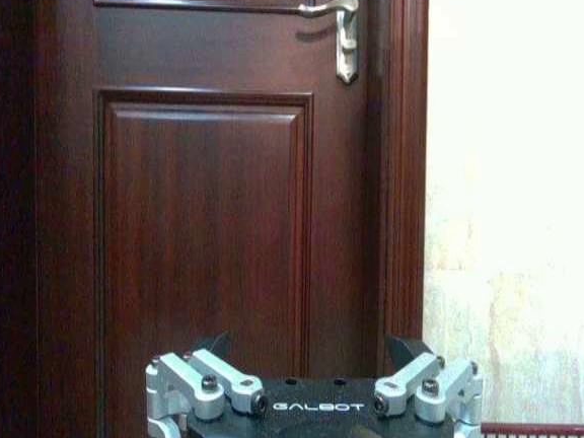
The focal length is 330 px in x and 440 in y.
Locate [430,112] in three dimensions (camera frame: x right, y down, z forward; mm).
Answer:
(253, -146, 605)

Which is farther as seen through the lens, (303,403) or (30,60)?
(30,60)

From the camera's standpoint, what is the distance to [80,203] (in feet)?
2.23

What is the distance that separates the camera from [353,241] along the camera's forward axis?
0.70 metres

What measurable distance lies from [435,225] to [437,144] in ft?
0.36

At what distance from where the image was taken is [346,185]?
0.70 meters

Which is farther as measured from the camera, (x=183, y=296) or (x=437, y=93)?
(x=183, y=296)

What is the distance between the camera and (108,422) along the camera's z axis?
2.253 ft

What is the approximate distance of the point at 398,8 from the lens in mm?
593

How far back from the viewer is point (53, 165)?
2.220 feet

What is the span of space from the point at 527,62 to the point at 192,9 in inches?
25.74

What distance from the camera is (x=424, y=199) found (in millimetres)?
584

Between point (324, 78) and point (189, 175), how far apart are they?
0.32 m

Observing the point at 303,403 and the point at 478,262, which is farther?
the point at 478,262

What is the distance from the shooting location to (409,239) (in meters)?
0.58

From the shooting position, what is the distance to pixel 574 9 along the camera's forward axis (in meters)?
0.62

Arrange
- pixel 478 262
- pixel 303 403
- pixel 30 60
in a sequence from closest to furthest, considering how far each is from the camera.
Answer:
pixel 303 403 < pixel 478 262 < pixel 30 60

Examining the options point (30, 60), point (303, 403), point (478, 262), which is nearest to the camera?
point (303, 403)

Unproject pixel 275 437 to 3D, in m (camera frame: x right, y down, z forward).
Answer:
(-0.006, 0.057, 0.113)

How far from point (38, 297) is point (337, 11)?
75.8 cm

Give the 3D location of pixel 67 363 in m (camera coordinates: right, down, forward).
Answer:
(-0.469, 0.227, 0.680)

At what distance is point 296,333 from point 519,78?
22.17 inches

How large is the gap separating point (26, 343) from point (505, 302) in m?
0.93
